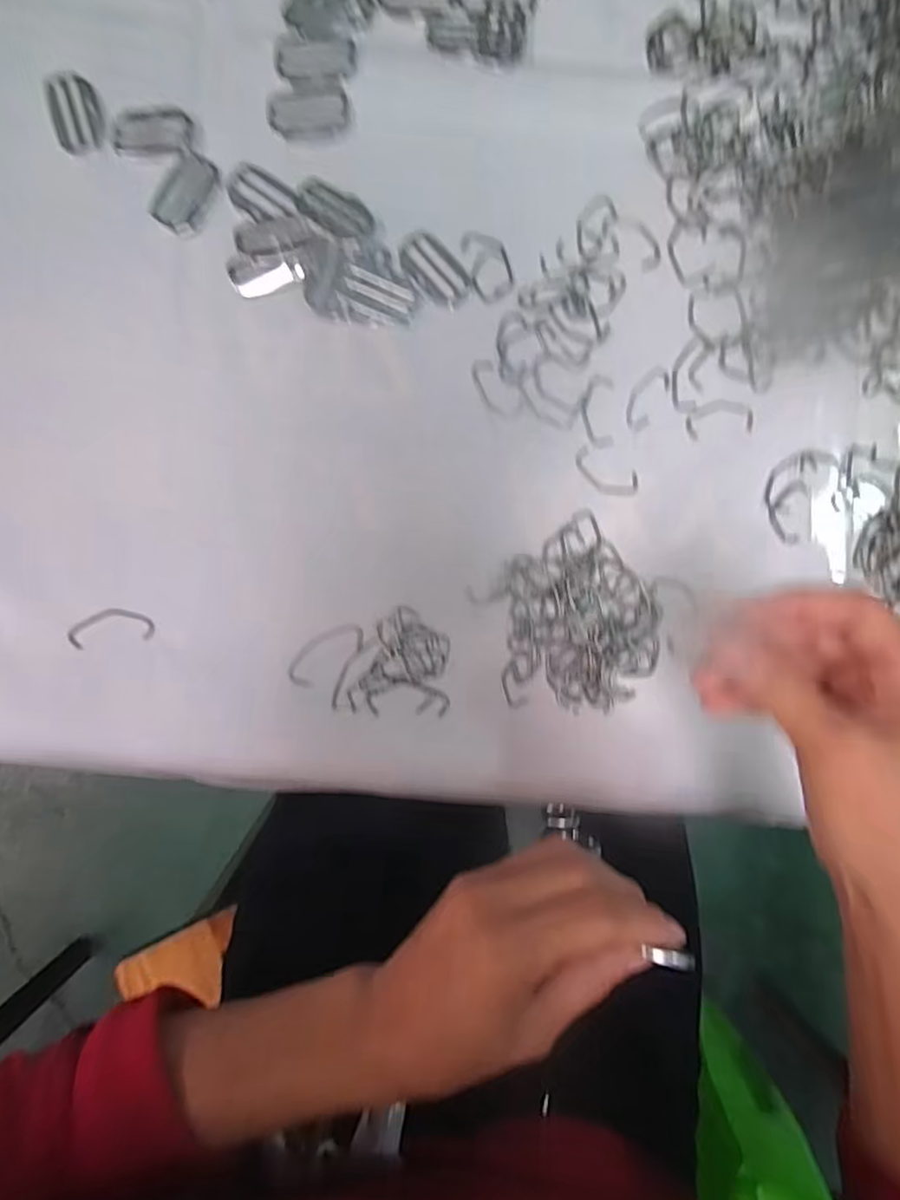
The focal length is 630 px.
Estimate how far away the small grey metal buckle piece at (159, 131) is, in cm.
36.0
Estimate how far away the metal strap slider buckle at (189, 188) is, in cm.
35.7
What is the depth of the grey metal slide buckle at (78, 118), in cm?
35.9
